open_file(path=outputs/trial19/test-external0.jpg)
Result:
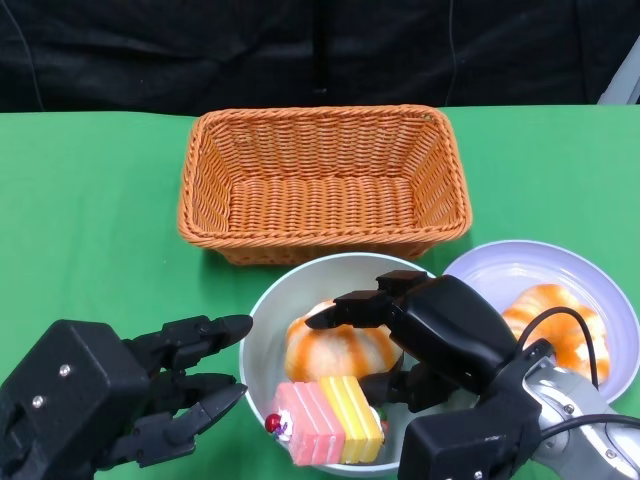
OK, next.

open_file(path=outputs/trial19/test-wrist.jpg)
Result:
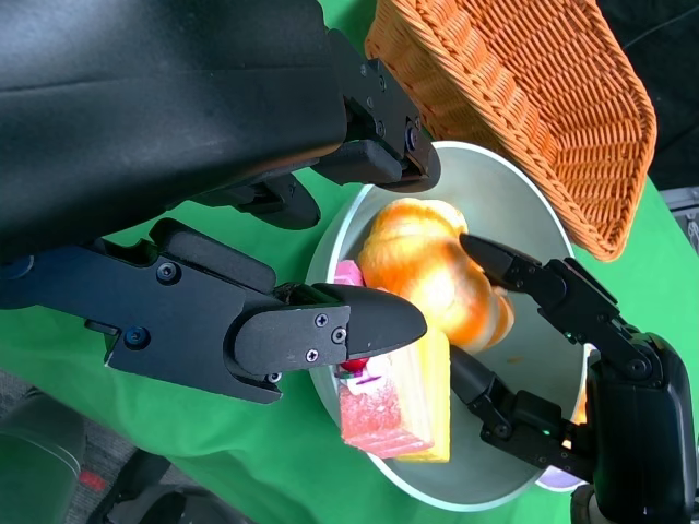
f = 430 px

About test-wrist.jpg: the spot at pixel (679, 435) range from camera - 201 millimetres.
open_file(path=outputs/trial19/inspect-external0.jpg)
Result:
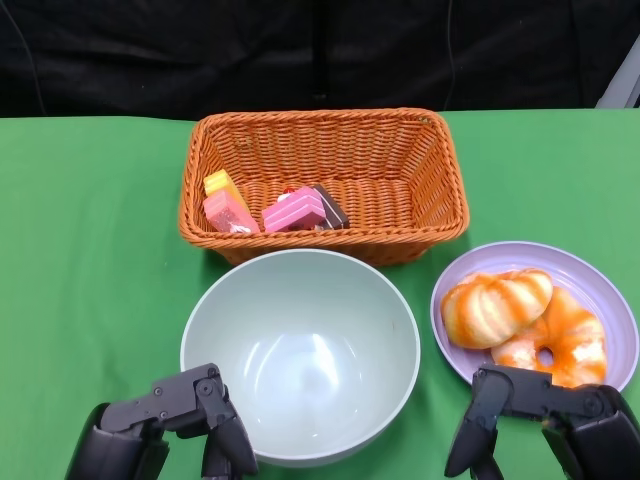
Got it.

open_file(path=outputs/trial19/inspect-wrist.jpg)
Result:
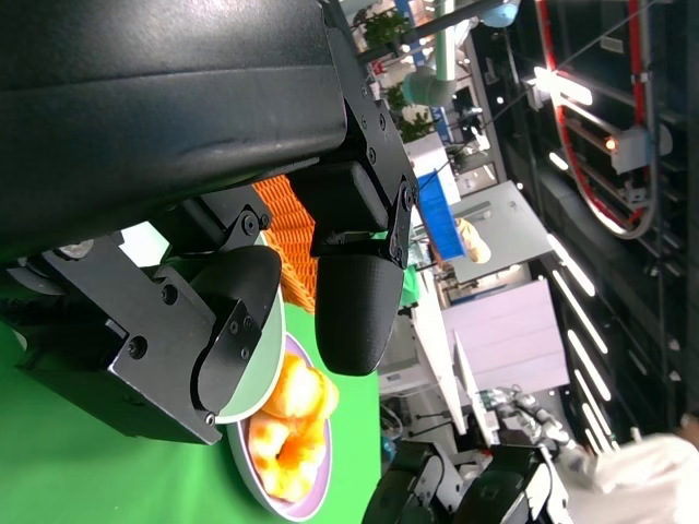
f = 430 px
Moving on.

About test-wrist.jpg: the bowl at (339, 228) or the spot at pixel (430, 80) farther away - The spot at pixel (430, 80).
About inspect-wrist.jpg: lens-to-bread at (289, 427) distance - 410 millimetres.
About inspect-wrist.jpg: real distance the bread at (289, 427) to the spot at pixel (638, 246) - 4734 millimetres.
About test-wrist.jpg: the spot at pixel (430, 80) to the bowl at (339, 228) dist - 150 millimetres.
